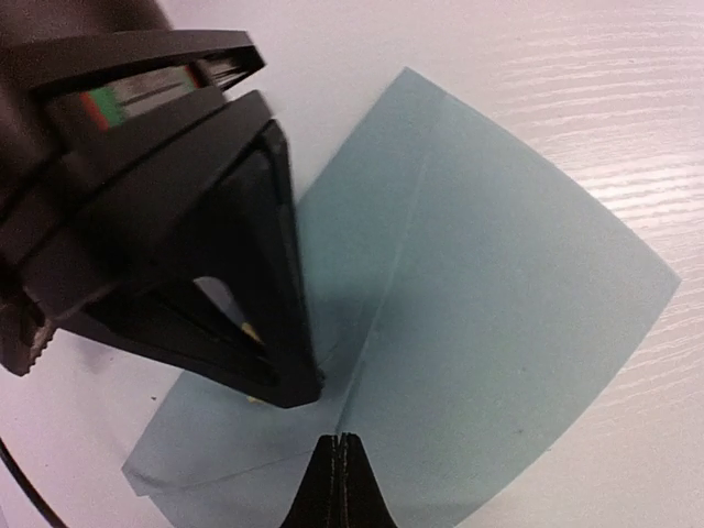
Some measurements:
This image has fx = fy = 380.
What's the camera depth reading for the envelope at 495,286? (Unit: m) Return JSON.
Answer:
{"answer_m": 0.103}
i need the depth for the point at 647,417
(Unit: m) Return JSON.
Answer:
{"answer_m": 0.081}
What's the camera depth reading for the point at 647,129? (Unit: m) Return JSON.
Answer:
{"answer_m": 0.087}
Need the closer of the point at 660,359 and the point at 433,25 to the camera. Return JSON.
Answer:
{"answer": "point at 660,359"}
How far does the camera sit from the point at 200,403? (Unit: m) Return JSON.
Answer:
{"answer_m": 0.136}
Depth of the point at 355,128 from the viewer? (Unit: m) Return JSON.
Answer:
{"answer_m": 0.121}
depth of the point at 232,275
(Unit: m) Return JSON.
Answer:
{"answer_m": 0.069}
